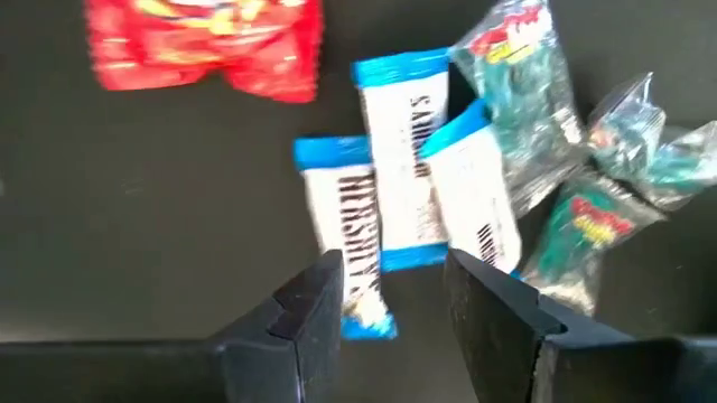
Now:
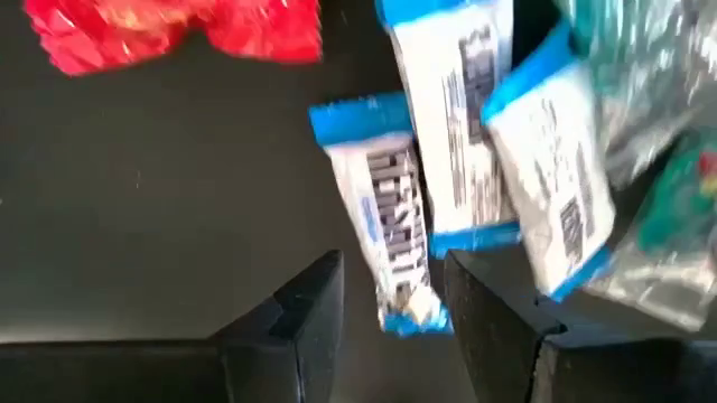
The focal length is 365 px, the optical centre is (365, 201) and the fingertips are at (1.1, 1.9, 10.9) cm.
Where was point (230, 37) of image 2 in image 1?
[245, 78]
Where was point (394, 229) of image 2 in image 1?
[352, 239]
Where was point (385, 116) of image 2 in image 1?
[352, 152]
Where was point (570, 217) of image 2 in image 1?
[486, 239]
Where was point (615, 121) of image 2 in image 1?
[515, 169]
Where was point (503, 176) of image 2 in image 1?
[438, 204]
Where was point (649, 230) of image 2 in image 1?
[545, 256]
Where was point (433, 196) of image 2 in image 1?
[384, 217]
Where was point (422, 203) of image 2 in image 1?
[377, 221]
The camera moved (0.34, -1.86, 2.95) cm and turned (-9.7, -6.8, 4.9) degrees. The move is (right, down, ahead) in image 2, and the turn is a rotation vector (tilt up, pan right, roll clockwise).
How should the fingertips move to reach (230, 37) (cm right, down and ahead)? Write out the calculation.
In image 1: (245, 78)
Lens distortion: small
Corrected for the turn = (245, 78) rotated by (9.7, 6.8, -4.9) degrees = (272, 20)
Shift in x = 272 − 230 = 42 px
Pixels from centre = 272 − 365 = -93 px
Depth = (focal length × move right − pixels from centre × move ahead) ÷ shift = (365 × 0.34 − (-93) × 2.95) ÷ 42 = (124.1 − (-274.35)) ÷ 42 = 398.45 ÷ 42 = 9.5 cm
Right of the camera = (x − centre x) × depth ÷ focal length = (230 − 365) × 9.5 ÷ 365 = -3.5 cm
Down from the camera = (y − centre y) × depth ÷ focal length = (37 − 201) × 9.5 ÷ 365 = -4.3 cm
Offset = (right, down, depth) − fingertips = (-3.5, -4.3, 9.5) − (1.1, 1.9, 10.9) = (-4.6, -6.2, -1.4) cm
Would closing now pinch that exact spot? no
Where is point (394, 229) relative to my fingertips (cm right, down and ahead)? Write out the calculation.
In image 1: (352, 239)
Lens distortion: small
Corrected for the turn = (352, 239) rotated by (9.7, 6.8, -4.9) degrees = (396, 176)
Shift in y = 176 − 229 = -53 px
Pixels from centre = 176 − 201 = -25 px
Depth = (focal length × move down − pixels from centre × move ahead) ÷ shift = (365 × (-1.86) − (-25) × 2.95) ÷ (-53) = (-678.9 − (-73.75)) ÷ (-53) = -605.15 ÷ (-53) = 11.4 cm
Right of the camera = (x − centre x) × depth ÷ focal length = (394 − 365) × 11.4 ÷ 365 = 0.9 cm
Down from the camera = (y − centre y) × depth ÷ focal length = (229 − 201) × 11.4 ÷ 365 = 0.9 cm
Offset = (right, down, depth) − fingertips = (0.9, 0.9, 11.4) − (1.1, 1.9, 10.9) = (-0.2, -1.0, 0.5) cm
Would closing now pinch that exact spot? maybe
